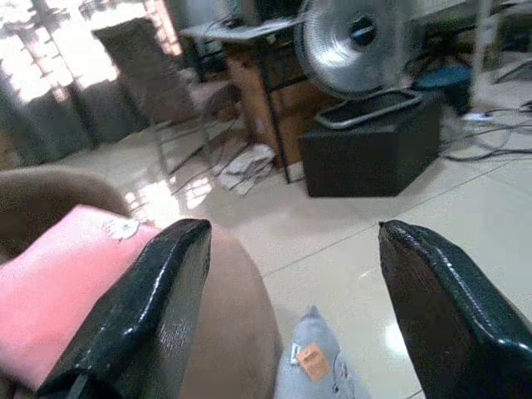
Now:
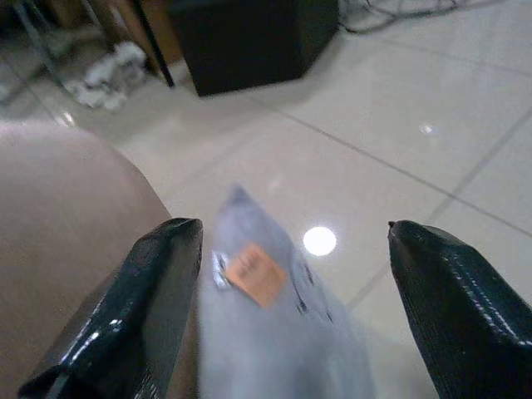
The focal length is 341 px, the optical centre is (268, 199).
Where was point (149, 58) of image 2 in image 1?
[276, 156]
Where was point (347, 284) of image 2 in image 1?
[394, 387]
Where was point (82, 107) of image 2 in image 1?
[221, 187]
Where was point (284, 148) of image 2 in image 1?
[368, 255]
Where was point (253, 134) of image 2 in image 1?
[344, 237]
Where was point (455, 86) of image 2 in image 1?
out of view
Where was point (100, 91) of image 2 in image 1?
[237, 178]
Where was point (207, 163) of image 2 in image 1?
[304, 254]
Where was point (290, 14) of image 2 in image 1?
[391, 150]
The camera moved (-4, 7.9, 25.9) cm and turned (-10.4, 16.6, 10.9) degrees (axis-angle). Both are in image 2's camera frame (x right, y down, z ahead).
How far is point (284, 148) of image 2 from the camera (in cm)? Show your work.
Same point in image 1: (368, 255)
Lens distortion: small
With the camera's turn undone = (368, 255) rotated by (10.4, -16.6, -10.9) degrees = (269, 182)
Shift in y = 182 - 148 = 34 px
Pixels from centre = 182 - 199 = -17 px
Depth = (focal length · move down - pixels from centre · move ahead) / shift = (341 · 7.9 - (-17) · 25.9) / 34 = (2693.9 - (-440.3)) / 34 = 3134.2 / 34 = 92.2 cm
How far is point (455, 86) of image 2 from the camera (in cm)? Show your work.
Same point in image 1: out of view, so can't triangulate
Depth by eye ≈ 95.4 cm
